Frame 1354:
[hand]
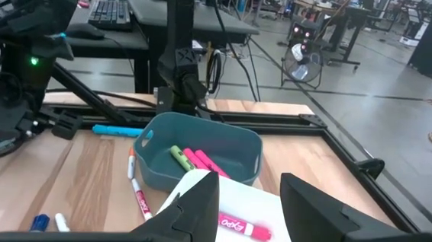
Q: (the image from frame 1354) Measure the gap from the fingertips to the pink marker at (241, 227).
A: 11.2 inches
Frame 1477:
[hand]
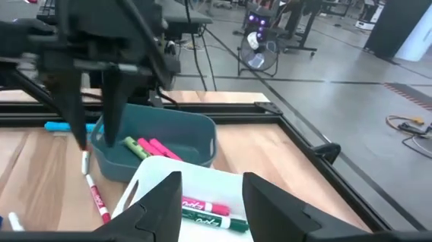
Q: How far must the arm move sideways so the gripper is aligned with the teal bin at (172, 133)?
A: 1.8 inches to the left
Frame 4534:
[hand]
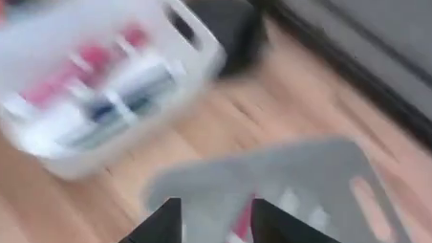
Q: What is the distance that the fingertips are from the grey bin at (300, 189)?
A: 9.6 inches
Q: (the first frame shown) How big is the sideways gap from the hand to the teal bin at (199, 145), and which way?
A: 2.7 inches to the left
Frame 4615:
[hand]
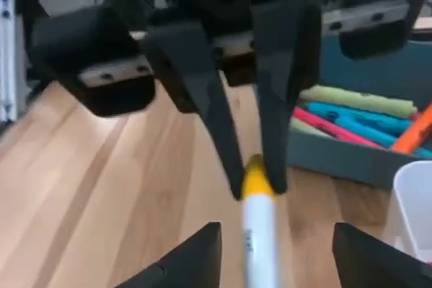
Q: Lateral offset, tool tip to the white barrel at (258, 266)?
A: 0.3 inches to the left
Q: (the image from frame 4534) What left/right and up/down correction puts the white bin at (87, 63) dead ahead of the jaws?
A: 4.8 inches to the left, then 1.2 inches up
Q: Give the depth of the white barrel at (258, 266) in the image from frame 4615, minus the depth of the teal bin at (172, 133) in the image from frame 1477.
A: -15.4 inches
